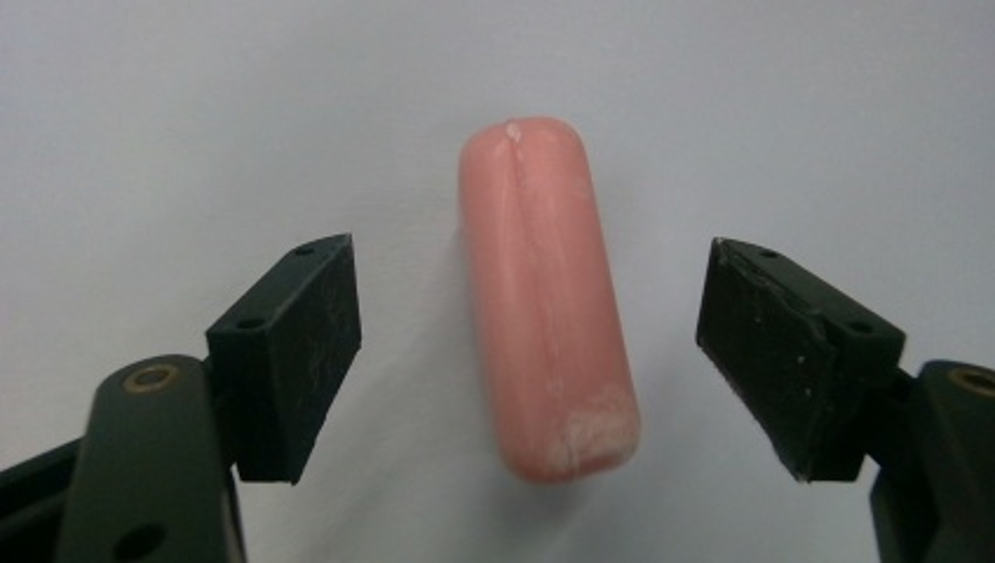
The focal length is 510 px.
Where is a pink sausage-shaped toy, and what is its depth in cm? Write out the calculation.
Location: (564, 407)
Edge pixels: (507, 124), (579, 478)
Apparent span = sqrt((579 - 507)^2 + (478 - 124)^2) = 361 px
Actual span: about 7.5 cm
Distance from the camera = focal length * actual span / apparent span = 510 * 7.5 / 361 = 10.6 cm
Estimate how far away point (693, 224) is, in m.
0.166
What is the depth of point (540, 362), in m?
0.099
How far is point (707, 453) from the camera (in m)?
0.150
